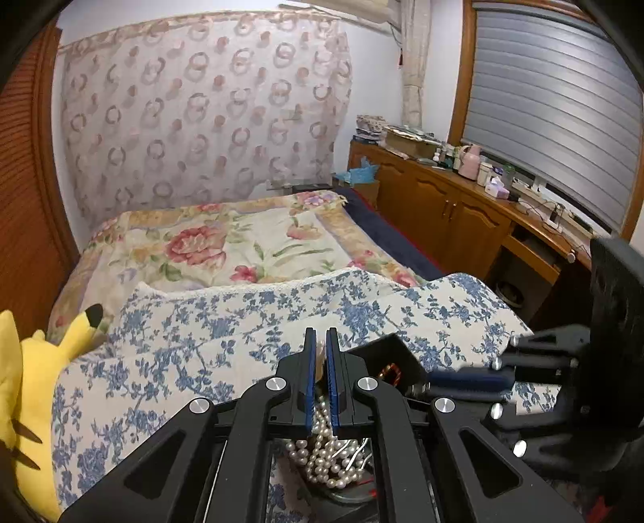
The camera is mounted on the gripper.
[request] Pixel <465, 347> is how far from the camera (metres)? Answer in JSON.
[reply] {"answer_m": 0.276}
[request] What distance separates the pearls at <326, 454> from the camera (metres)? Answer in JSON.
[reply] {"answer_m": 0.146}
[request] Find the distance between pixel <458, 170> and the camera. Use metres. Answer in JSON.
[reply] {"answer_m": 1.408}
[request] Pixel <288, 145> further away than pixel <462, 182>? Answer in JSON.
[reply] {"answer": true}
[request] Measure how far pixel <288, 145> and the pearls at <326, 454> are from each other. Use metres. Answer in JSON.
[reply] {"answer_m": 2.017}
[request] What distance is pixel <201, 435> from the camera at (metres)? Answer in JSON.
[reply] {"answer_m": 0.053}
